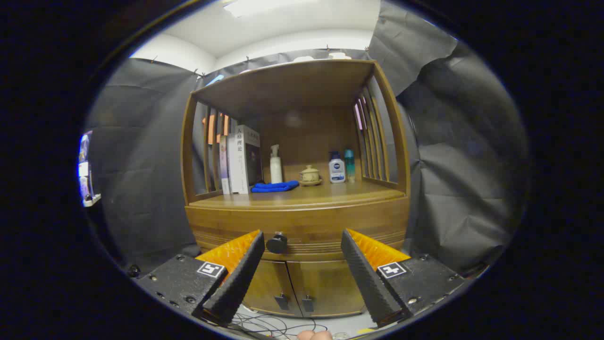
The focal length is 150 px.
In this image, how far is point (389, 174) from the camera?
35.6 cm

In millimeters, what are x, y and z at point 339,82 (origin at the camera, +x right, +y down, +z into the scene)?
(101, -310, 376)

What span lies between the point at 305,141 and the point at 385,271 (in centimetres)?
60.7

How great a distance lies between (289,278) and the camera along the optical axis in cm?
27.8

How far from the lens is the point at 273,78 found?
33.2cm

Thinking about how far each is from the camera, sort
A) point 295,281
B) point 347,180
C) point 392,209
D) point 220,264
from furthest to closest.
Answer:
point 347,180 → point 295,281 → point 392,209 → point 220,264

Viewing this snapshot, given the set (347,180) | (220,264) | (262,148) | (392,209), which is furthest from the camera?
(262,148)

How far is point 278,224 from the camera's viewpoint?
27.4 cm

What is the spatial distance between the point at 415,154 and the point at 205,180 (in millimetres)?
1041

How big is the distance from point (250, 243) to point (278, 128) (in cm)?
60.2

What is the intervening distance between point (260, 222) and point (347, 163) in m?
0.42

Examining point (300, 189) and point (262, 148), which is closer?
point (300, 189)

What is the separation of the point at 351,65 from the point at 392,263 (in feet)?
1.43

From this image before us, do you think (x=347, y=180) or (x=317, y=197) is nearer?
(x=317, y=197)

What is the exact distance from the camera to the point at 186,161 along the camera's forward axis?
324 mm

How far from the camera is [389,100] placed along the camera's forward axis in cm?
26.0

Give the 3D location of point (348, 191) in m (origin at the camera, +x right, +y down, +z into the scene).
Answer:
(0.112, 0.057, 0.388)

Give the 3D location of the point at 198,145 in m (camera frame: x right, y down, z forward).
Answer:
(-0.892, -0.250, 1.005)

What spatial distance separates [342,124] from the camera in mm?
606

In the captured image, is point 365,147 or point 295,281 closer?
point 295,281

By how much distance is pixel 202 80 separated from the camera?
3.343 feet

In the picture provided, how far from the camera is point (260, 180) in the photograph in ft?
2.00

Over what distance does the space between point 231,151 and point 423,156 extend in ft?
3.19
